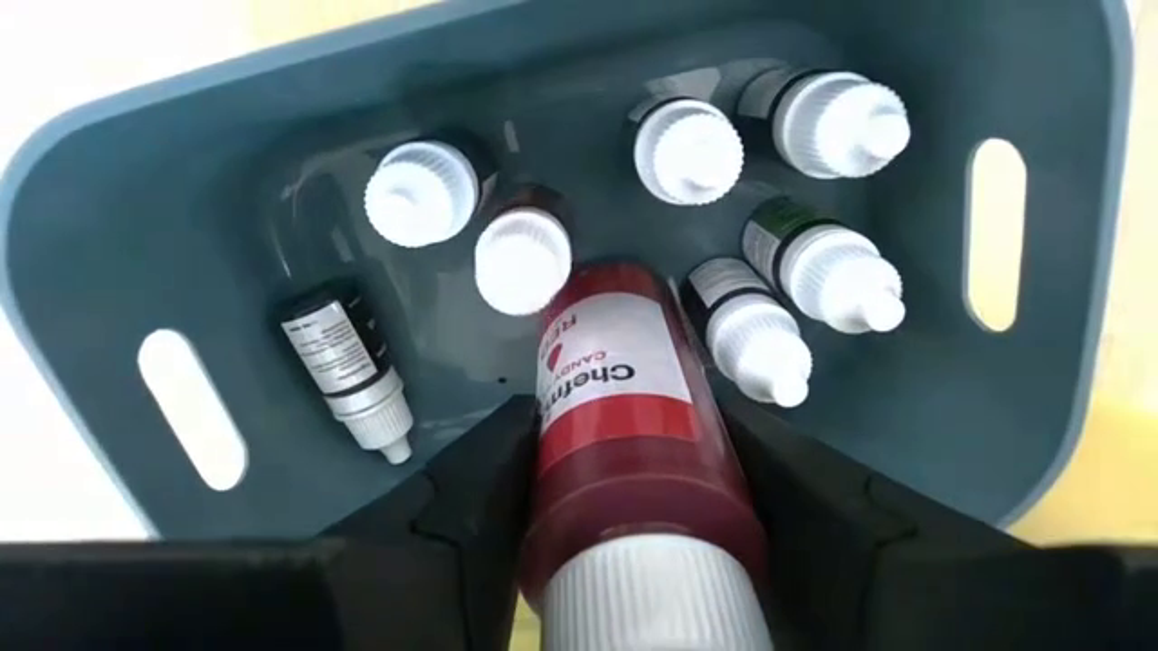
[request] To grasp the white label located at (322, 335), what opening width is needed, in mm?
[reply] 13 mm
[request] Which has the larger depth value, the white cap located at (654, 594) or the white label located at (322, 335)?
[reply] the white label
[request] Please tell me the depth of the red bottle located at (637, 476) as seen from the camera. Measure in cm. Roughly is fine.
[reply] 7 cm
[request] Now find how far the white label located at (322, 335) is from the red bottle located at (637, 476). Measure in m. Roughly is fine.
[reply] 0.09 m
